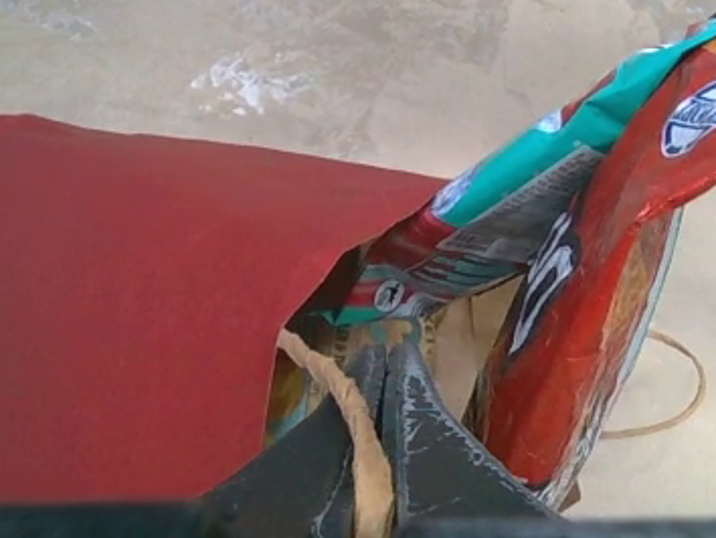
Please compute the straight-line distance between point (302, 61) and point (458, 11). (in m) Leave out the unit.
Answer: 0.122
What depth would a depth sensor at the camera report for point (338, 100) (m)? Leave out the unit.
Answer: 0.529
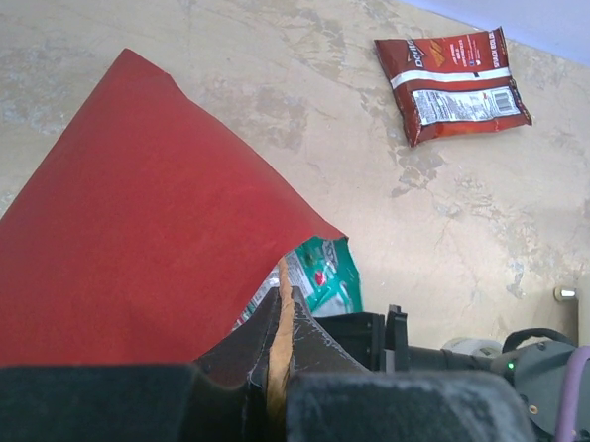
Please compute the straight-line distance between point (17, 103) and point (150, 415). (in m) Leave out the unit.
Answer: 0.519
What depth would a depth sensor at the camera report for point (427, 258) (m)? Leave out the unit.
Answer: 0.550
